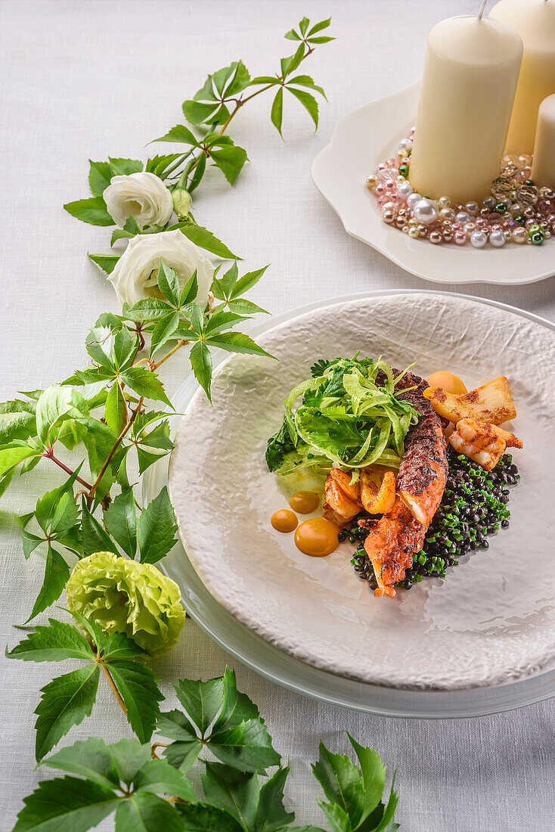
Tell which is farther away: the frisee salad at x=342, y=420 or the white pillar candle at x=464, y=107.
The white pillar candle.
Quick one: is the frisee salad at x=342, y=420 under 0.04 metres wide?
No.
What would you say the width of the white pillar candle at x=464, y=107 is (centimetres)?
Somewhere near 7 centimetres.
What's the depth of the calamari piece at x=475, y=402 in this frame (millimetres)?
That's 741 millimetres.
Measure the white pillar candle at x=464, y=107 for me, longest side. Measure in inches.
Estimated 5 inches.
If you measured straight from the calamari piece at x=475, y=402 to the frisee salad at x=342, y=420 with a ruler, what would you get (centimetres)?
approx 10 centimetres
